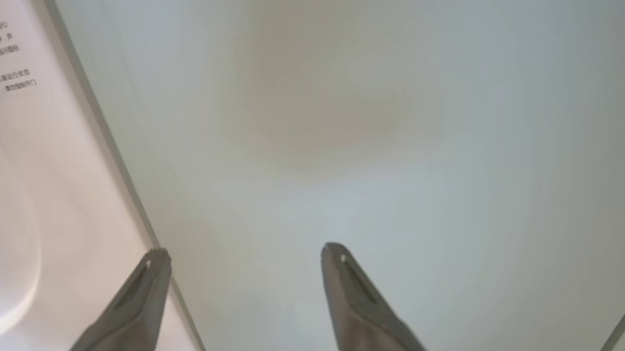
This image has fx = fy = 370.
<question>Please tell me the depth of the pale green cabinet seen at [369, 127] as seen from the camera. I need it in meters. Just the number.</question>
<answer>0.250</answer>
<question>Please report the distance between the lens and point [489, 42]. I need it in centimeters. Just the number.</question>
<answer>23.1</answer>
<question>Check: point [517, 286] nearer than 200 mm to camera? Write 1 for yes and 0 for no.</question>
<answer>0</answer>
